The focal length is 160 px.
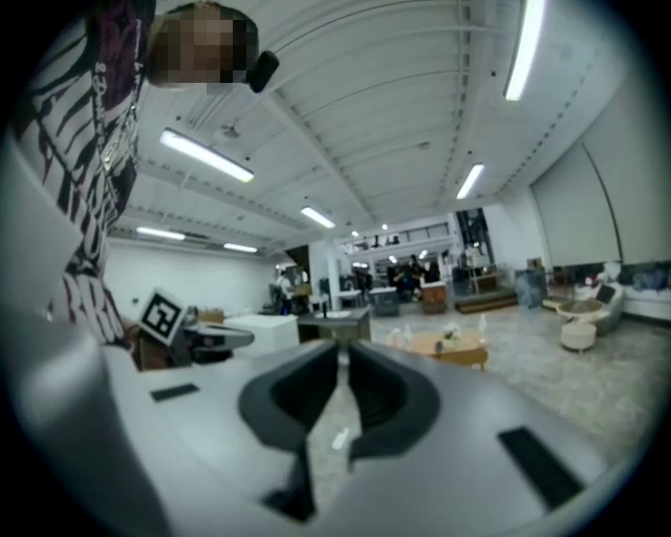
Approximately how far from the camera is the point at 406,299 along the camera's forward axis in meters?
4.58

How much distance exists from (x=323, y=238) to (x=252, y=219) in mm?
2322

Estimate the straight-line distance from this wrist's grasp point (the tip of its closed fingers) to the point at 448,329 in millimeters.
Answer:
1439

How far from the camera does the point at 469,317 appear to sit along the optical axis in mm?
2770

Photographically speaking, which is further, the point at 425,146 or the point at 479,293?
the point at 479,293

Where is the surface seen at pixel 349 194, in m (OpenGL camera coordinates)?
(0.180, 1.296, -2.755)

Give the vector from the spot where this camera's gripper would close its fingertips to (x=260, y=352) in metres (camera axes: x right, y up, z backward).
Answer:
(-1.317, -1.416, -2.171)

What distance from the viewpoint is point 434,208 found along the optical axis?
3837mm

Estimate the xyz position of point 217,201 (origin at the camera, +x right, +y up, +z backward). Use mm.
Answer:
(-2408, 1245, -2534)

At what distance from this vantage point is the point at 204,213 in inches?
110.09

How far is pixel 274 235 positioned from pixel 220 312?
2969mm

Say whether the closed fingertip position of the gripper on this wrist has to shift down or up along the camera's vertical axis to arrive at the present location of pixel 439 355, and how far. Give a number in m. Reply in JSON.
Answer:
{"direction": "down", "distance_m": 0.677}

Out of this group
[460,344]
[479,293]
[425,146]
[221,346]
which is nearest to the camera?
[221,346]

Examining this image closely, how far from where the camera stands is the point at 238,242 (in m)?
4.29

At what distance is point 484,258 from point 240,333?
529.7 centimetres

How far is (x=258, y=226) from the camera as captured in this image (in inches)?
158.65

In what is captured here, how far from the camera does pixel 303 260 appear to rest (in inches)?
255.30

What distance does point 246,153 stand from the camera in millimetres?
1652

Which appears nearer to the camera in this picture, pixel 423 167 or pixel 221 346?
pixel 221 346

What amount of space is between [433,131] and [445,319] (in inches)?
139.80

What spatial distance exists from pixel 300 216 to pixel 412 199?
2.86 meters

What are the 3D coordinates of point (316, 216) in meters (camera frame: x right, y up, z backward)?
(-0.505, 1.032, -3.257)

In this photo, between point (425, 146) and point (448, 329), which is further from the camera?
point (425, 146)

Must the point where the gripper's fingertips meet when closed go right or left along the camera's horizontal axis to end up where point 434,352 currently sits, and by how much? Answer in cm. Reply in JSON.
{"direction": "right", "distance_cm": 78.3}

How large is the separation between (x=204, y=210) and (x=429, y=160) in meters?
4.46

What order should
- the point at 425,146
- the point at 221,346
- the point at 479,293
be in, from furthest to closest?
the point at 479,293, the point at 425,146, the point at 221,346

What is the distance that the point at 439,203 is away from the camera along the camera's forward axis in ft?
12.33
